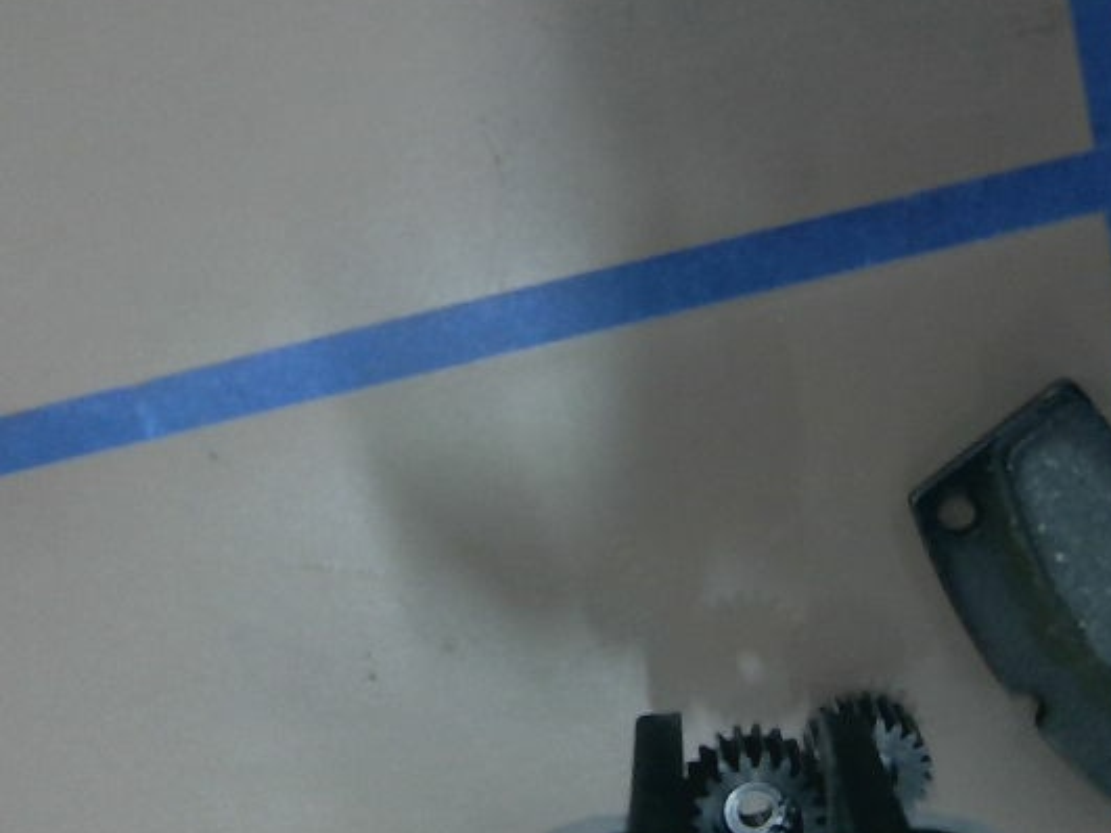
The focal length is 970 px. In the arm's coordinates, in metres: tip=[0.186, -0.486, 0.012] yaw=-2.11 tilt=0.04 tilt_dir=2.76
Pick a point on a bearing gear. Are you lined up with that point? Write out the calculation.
Bearing gear: pixel (756, 790)
Spot straight below the gripper: (750, 774)
Gap right in the image ≈ 0.000 m
Gap up in the image ≈ 0.002 m
Image right, in the arm's axes = (cos(yaw), sin(yaw)) = (cos(-2.11), sin(-2.11)) = (-0.513, -0.858)
Image up, in the arm's axes = (-sin(yaw), cos(yaw)) = (0.858, -0.513)
Move = gap right * image right + gap up * image up = 0.000 * (-0.513, -0.858) + 0.002 * (0.858, -0.513) = (0.002, -0.001) m
New position = tip + move = (0.186, -0.486) + (0.002, -0.001) = (0.188, -0.487) m
Length of the move = sqrt(0.002^2 + (-0.001)^2) = 0.002 m
Lined up (within 0.02 m)? 0.002 < 0.02, so yes
